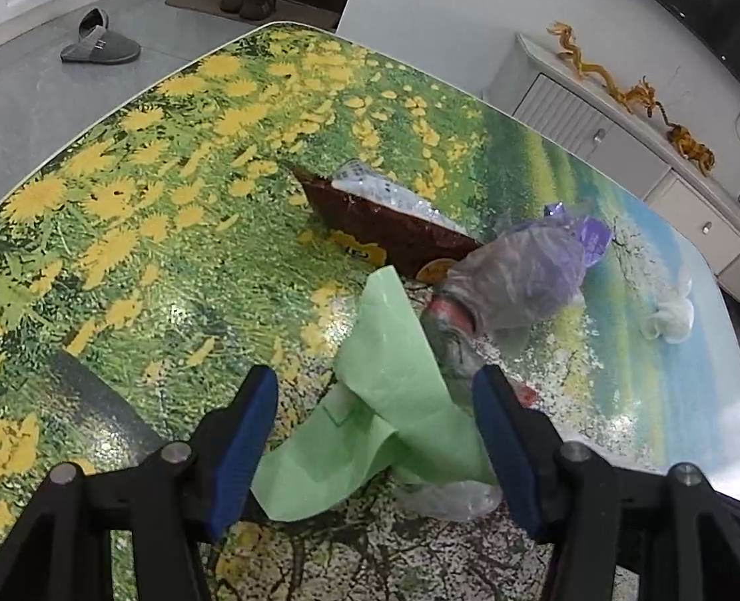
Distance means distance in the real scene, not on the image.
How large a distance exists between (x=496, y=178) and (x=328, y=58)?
183 mm

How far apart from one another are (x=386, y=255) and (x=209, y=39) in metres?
1.499

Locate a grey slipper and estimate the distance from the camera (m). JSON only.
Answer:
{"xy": [99, 43], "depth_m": 0.874}

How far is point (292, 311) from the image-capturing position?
0.165 meters

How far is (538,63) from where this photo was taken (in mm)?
943

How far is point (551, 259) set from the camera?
0.147 metres

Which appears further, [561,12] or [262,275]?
[561,12]

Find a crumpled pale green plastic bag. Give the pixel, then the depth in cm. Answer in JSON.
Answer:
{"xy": [382, 402], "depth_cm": 11.6}

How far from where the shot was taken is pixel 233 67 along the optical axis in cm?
25.8

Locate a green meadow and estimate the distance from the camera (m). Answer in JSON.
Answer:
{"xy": [116, 229], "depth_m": 0.154}

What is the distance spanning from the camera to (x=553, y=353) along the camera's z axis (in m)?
0.203

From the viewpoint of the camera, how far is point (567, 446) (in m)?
0.078

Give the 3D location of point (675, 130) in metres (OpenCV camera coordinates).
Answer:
(1.139, -0.604, 1.104)

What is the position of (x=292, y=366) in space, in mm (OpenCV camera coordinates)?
(-29, 25, 152)

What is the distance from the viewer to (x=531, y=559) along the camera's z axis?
0.438 ft

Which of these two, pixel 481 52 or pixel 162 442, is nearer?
pixel 162 442

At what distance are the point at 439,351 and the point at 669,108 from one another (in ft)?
5.365

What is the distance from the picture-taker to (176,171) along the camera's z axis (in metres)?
0.185

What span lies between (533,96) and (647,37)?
585 mm

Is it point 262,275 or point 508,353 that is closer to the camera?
point 262,275
